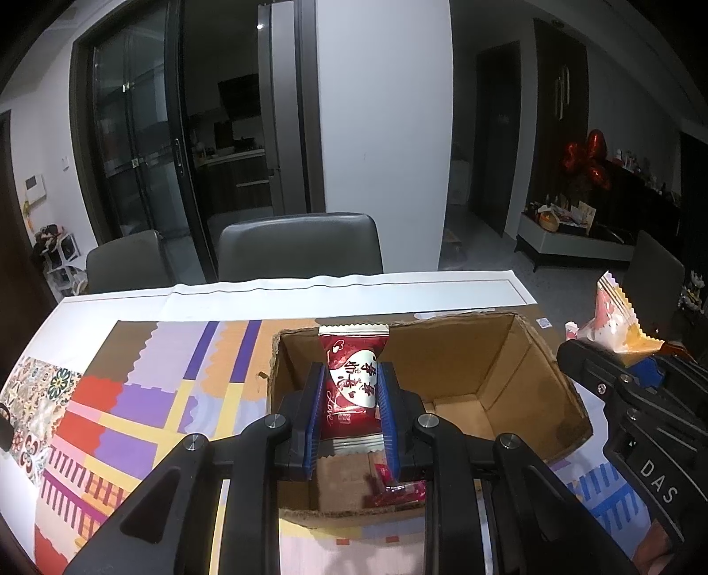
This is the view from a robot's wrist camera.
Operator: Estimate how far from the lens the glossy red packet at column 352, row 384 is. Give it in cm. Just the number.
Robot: 10.5
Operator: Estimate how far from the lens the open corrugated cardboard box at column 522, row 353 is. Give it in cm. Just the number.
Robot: 22.5
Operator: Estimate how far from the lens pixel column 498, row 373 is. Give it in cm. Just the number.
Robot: 26.6
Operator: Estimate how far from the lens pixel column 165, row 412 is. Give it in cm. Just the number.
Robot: 30.4
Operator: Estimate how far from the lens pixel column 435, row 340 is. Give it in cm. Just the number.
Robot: 24.0
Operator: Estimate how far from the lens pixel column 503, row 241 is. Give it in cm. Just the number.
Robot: 234.6
